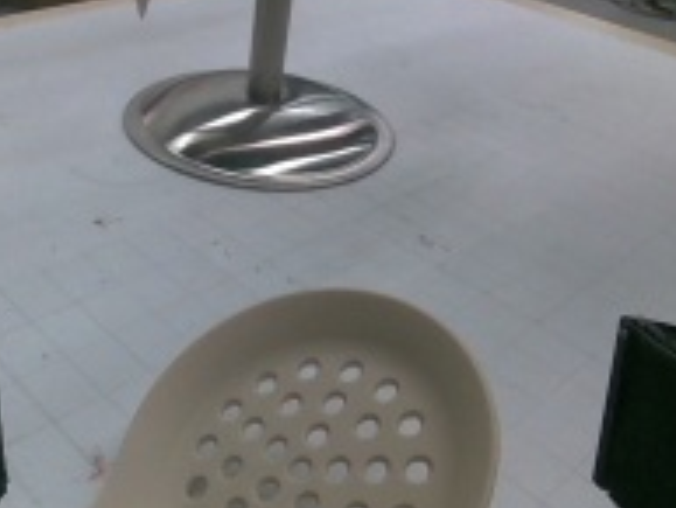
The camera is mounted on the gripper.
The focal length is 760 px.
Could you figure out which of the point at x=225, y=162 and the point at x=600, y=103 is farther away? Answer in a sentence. The point at x=600, y=103 is farther.
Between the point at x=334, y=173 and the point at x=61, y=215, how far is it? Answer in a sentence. My estimate is 0.137 m.
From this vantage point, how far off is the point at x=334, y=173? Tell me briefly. Roughly 0.390 m.
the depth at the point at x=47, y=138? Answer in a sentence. Its depth is about 0.385 m.
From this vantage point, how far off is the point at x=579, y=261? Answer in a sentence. Its depth is about 0.362 m.
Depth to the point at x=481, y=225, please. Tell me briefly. Approximately 0.375 m.
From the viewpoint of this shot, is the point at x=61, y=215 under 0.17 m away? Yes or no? no
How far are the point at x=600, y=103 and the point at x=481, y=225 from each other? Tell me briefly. Somewhere around 0.205 m.
